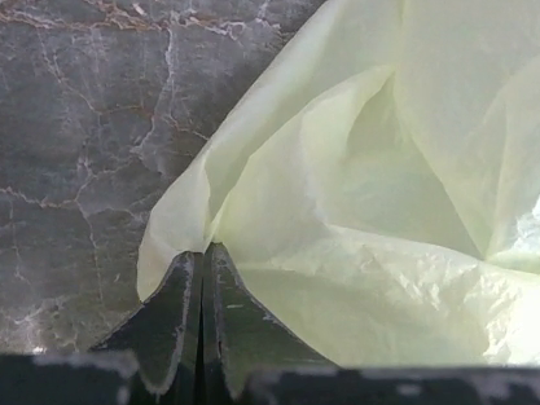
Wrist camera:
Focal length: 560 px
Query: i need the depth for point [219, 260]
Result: 12.8 cm.
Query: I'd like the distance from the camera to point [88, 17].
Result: 15.3 cm.
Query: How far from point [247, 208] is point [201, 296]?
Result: 4.2 cm.
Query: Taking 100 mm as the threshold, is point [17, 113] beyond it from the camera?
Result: Yep.
